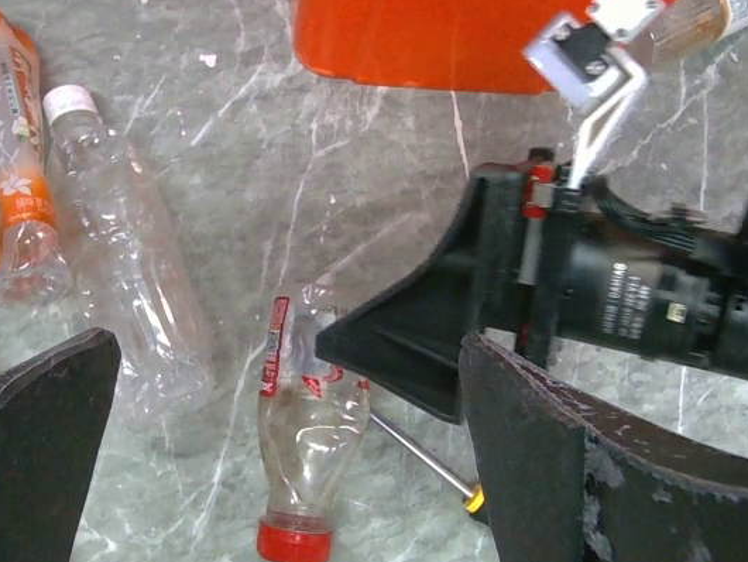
Question: To slide the red cap near (290, 548) away from the bottle near (136, 295), which way should I push it, left or right, from the camera's view?
Answer: right

Question: Which side of the frame, right or left, would you cut away to lose the bottle near (136, 295) while keeping the red cap near (290, 548)?
Answer: left

Question: If y counts upward from the bottom of the image, does max(y of the red cap near (290, 548), y of the bottle near (136, 295)) equal the y of the red cap near (290, 548)?
Answer: no

